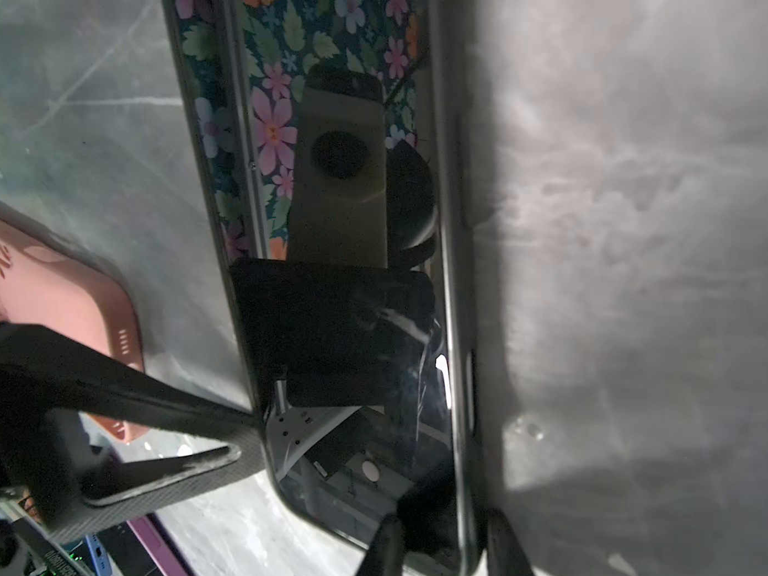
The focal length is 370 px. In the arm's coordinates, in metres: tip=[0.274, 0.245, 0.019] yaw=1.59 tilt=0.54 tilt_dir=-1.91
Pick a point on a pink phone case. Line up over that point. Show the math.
Pink phone case: pixel (29, 286)
Going straight down, the gripper lands at: (435, 531)
Offset right in the picture ~ -0.235 m
Offset up in the picture ~ 0.038 m
Picture right, in the arm's axes = (cos(yaw), sin(yaw)) = (cos(1.59), sin(1.59)) = (-0.019, 1.000)
Picture up, in the arm's axes = (-sin(yaw), cos(yaw)) = (-1.000, -0.019)
Move = offset right * picture right + offset up * picture up = -0.235 * (-0.019, 1.000) + 0.038 * (-1.000, -0.019) = (-0.034, -0.236) m
Goal = tip + move = (0.274, 0.245) + (-0.034, -0.236) = (0.240, 0.009) m
Distance to move = sqrt((-0.034)**2 + (-0.236)**2) = 0.238 m
Already lined up (within 0.02 m)? 0.238 >= 0.02, so no
